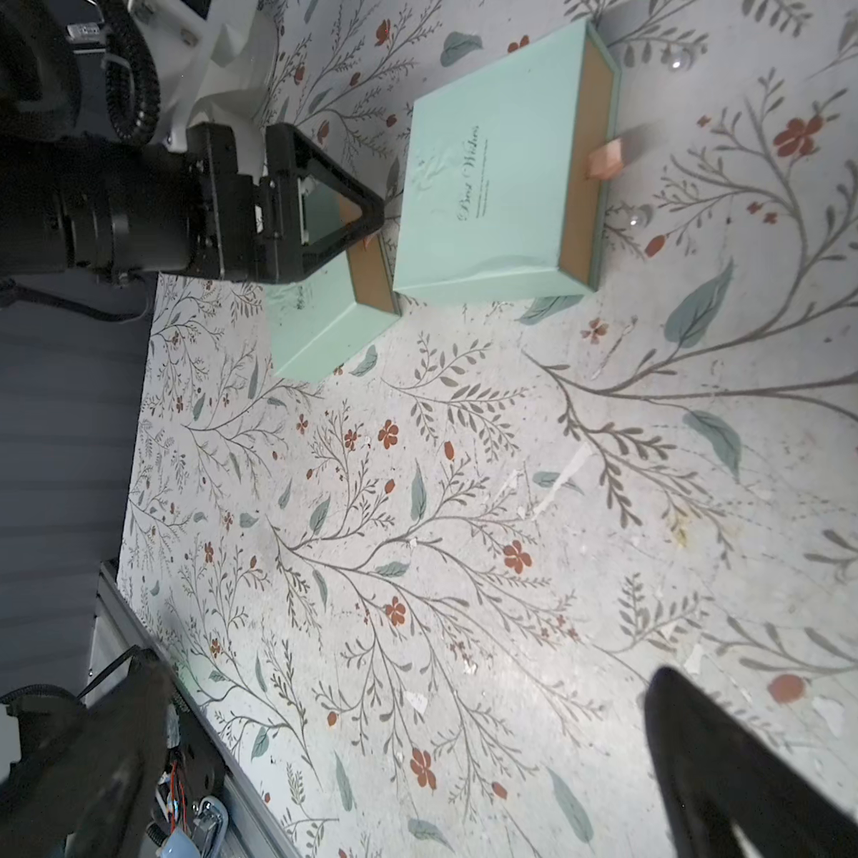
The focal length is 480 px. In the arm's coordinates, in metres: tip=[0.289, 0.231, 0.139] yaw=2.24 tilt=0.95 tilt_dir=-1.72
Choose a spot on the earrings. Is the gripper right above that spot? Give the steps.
Earrings: at (635, 217)
Spot straight below the gripper: (641, 607)
Offset right in the image ≈ 0.013 m
Offset up in the image ≈ 0.144 m
Image right, in the arm's axes = (cos(yaw), sin(yaw)) = (cos(2.24), sin(2.24)) = (-0.620, 0.784)
Image up, in the arm's axes = (-sin(yaw), cos(yaw)) = (-0.784, -0.620)
Move = offset right * image right + offset up * image up = 0.013 * (-0.620, 0.784) + 0.144 * (-0.784, -0.620) = (-0.121, -0.079) m
Goal = tip + move = (0.289, 0.231) + (-0.121, -0.079) = (0.168, 0.152) m
Length of the move = sqrt((-0.121)^2 + (-0.079)^2) = 0.145 m
Lined up (within 0.02 m)? 0.145 >= 0.02, so no
